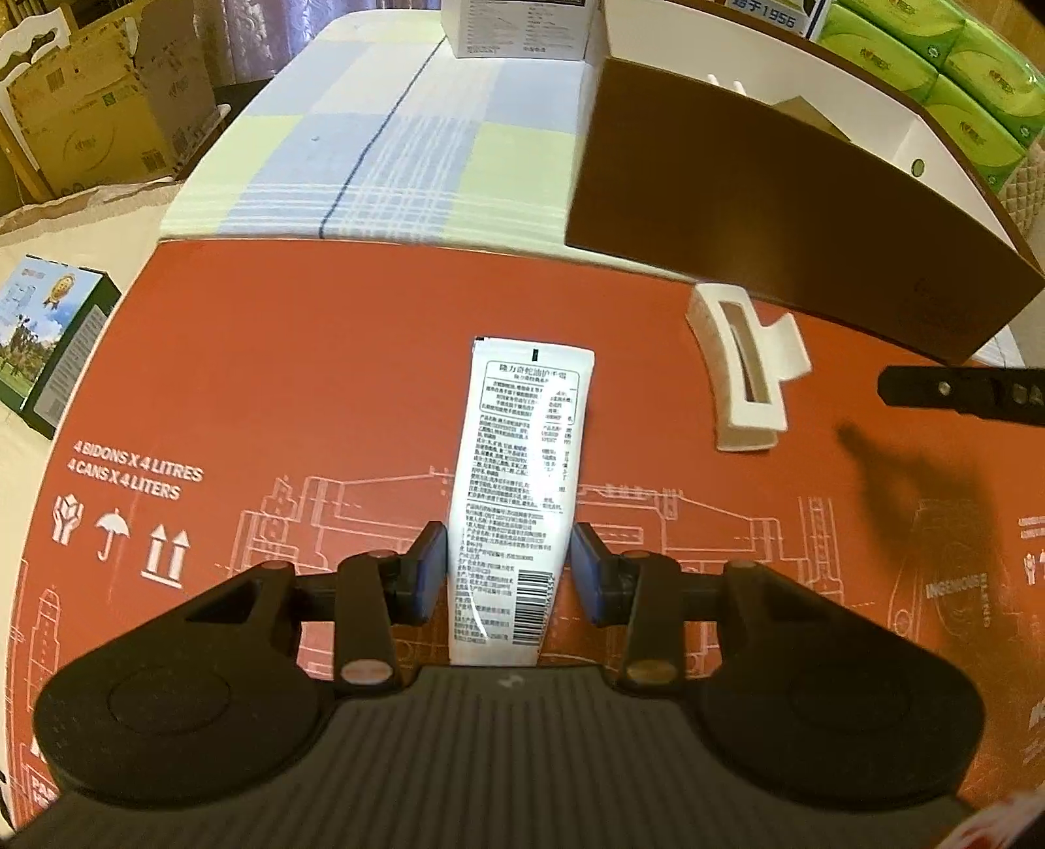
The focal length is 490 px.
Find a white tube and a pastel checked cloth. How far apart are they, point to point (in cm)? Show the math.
White tube: pixel (513, 499), depth ≈ 15.9 cm
Pastel checked cloth: pixel (383, 136), depth ≈ 30.6 cm
Difference across the image ≈ 25.0 cm
Depth difference = 30.6 - 15.9 = 14.7 cm
Straight-line distance = sqrt(difference across the image^2 + depth difference^2) = sqrt(25.0^2 + 14.7^2) = 29.0 cm
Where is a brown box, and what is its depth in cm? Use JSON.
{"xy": [694, 178], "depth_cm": 20.7}
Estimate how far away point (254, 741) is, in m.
0.043
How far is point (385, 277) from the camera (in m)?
0.248
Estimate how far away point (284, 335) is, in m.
0.226
